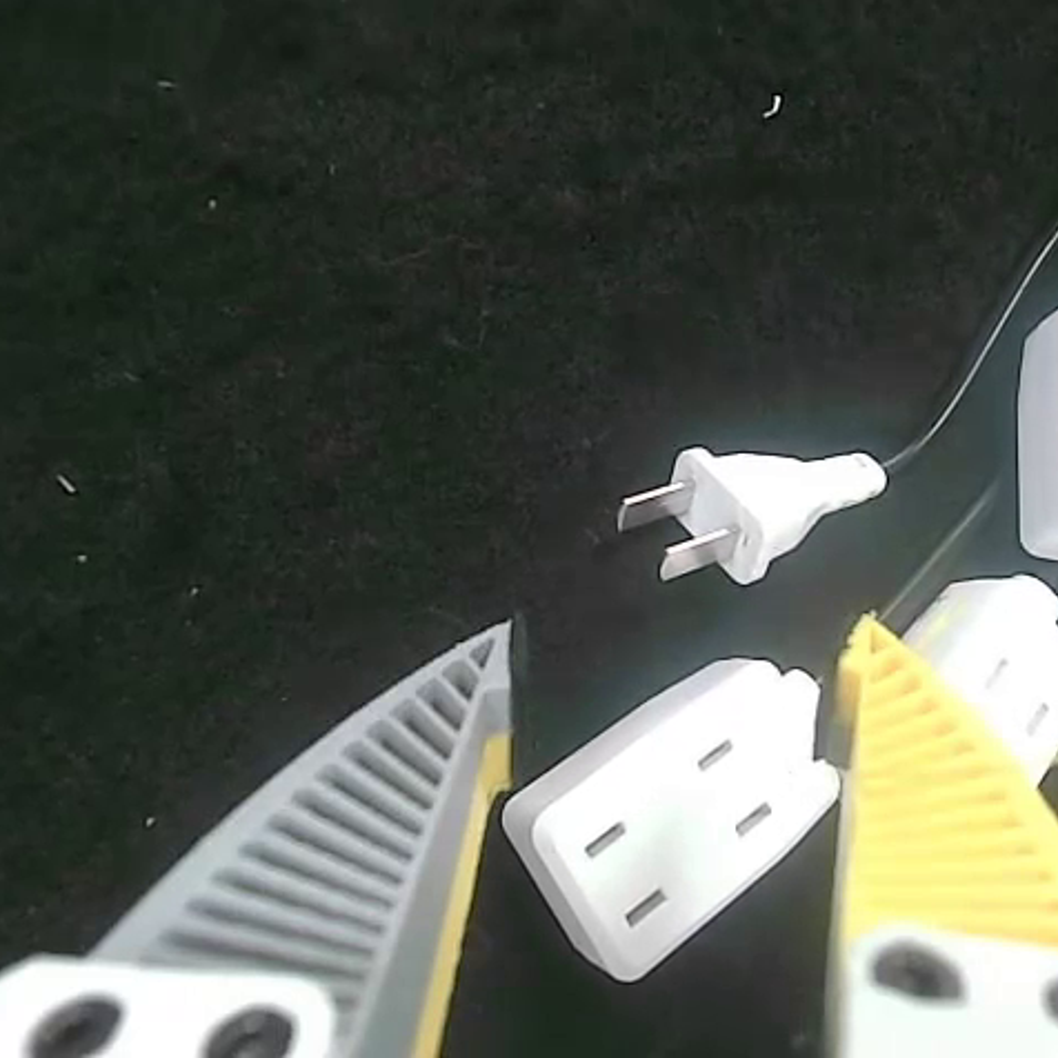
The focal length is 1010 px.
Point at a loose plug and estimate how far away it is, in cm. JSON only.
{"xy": [745, 498], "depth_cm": 15.9}
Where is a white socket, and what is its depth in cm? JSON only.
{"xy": [672, 847], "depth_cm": 14.6}
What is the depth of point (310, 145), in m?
0.156
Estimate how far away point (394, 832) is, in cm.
9.5
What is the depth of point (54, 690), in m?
0.139
